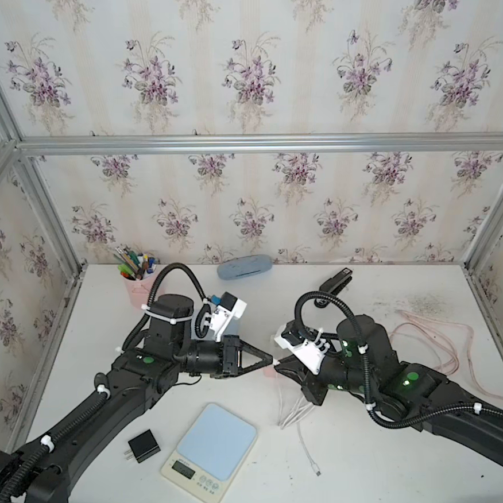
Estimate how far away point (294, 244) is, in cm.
121.0
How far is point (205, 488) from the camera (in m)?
0.811
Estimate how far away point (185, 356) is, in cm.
67.1
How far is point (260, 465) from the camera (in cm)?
85.8
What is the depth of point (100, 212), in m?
1.118
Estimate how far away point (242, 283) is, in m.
1.186
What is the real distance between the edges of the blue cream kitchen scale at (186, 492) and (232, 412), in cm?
17.8
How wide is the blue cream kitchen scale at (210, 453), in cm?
13.6
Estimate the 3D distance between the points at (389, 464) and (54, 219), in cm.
99.9
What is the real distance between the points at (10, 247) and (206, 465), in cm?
66.1
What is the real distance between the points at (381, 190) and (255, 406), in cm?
64.0
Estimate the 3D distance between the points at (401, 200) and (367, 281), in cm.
23.8
